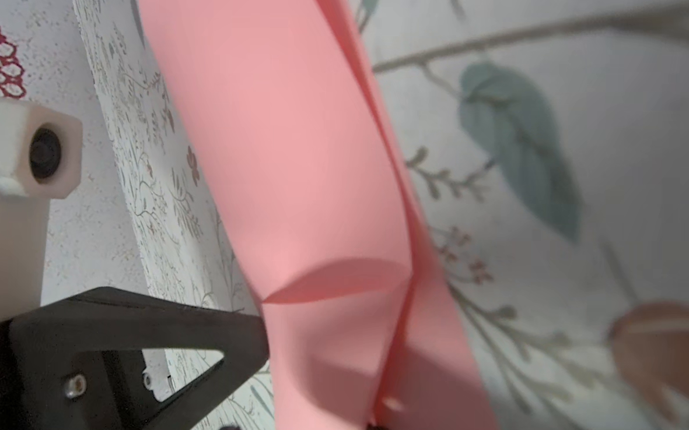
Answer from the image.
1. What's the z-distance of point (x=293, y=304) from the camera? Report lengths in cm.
11.4 cm.
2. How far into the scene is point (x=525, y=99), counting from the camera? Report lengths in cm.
4.9 cm.
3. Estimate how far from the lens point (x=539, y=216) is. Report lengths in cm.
5.1 cm.
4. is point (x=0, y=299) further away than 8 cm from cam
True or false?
True.
